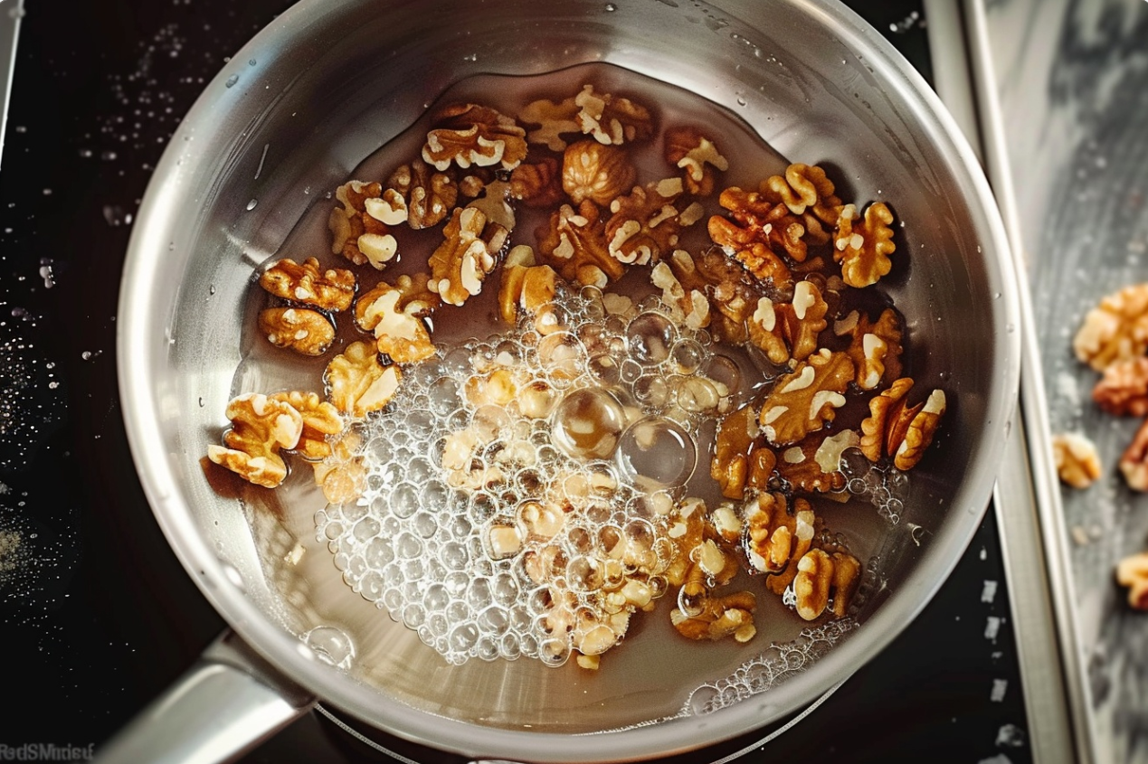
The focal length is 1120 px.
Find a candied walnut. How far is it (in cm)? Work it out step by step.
Location: (474, 137)
Endpoints: (427, 136), (525, 140)
Size in the image = sqrt((525 - 427)^2 + (140 - 136)^2) = 98 px
Physical size: about 2.8 cm
Depth = focal length * physical size / size in the image = 1120 * 2.8 / 98 = 32.0 cm
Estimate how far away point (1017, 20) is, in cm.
32.0
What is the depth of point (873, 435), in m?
0.30
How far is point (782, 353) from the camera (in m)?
0.31
